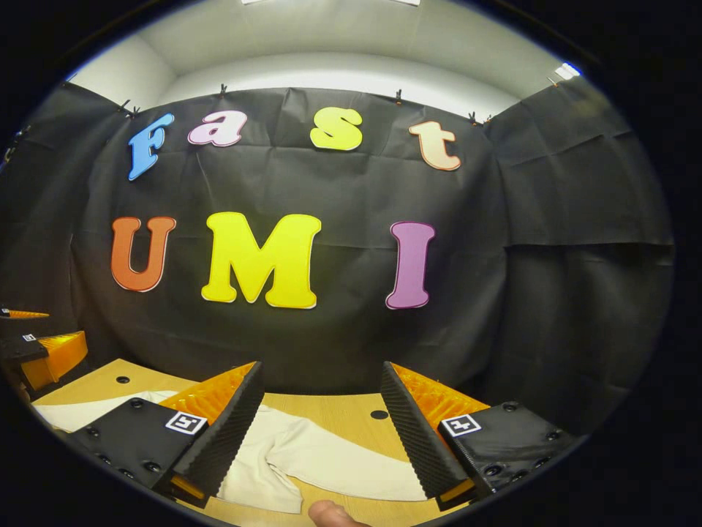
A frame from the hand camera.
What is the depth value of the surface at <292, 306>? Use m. 0.699 m.
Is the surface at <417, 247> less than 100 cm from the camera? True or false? True.
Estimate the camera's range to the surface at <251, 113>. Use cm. 74.1 cm.
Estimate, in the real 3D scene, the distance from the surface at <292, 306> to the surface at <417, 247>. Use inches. 18.9 in.
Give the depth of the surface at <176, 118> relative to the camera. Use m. 0.653 m.
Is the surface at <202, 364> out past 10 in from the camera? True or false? True.
